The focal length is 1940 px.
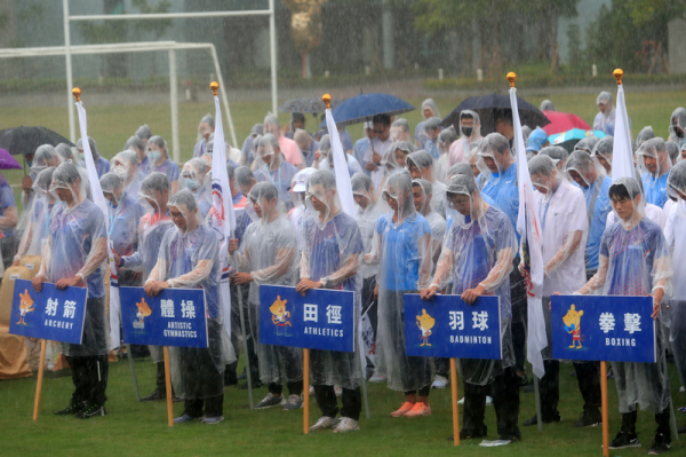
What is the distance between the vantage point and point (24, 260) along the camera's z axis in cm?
1892

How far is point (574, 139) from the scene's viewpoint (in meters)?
23.5

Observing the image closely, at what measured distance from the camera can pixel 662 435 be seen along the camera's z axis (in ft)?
41.4

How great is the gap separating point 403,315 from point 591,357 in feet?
10.0

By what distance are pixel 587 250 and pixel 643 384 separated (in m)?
3.41

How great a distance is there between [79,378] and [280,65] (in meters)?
64.2

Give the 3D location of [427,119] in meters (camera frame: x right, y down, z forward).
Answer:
(1.22, -1.58, 28.16)

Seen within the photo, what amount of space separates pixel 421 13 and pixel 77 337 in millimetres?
59268

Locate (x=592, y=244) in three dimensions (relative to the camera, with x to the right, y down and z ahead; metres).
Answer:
(2.03, 0.13, 15.77)

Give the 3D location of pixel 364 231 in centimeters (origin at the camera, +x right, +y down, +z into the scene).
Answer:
(18, 3, 1695)

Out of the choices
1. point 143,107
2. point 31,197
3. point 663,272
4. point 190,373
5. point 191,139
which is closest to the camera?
point 663,272

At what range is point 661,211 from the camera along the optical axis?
14.4 metres

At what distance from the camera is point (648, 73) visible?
202 feet

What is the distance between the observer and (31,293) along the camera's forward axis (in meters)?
16.0

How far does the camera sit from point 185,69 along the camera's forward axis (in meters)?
73.4

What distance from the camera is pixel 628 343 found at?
12117 mm

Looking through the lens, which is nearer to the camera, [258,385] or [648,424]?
[648,424]

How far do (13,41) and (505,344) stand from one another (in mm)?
62512

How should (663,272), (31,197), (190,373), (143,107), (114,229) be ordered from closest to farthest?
(663,272), (190,373), (114,229), (31,197), (143,107)

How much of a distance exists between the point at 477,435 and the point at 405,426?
1179mm

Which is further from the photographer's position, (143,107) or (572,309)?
(143,107)

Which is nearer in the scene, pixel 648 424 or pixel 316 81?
pixel 648 424

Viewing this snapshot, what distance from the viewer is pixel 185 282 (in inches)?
581
